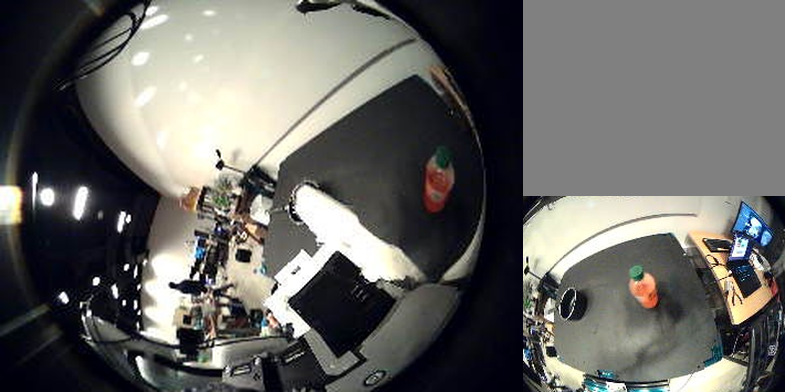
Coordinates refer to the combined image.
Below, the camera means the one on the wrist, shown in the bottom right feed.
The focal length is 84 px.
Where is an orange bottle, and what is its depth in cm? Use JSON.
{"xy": [644, 288], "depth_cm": 20.7}
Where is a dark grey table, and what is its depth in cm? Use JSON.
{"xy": [624, 333], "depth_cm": 34.5}
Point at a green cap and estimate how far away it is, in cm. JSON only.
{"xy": [636, 270], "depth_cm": 17.6}
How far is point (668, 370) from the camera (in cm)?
26.6
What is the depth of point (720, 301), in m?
0.956
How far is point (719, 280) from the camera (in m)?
0.379
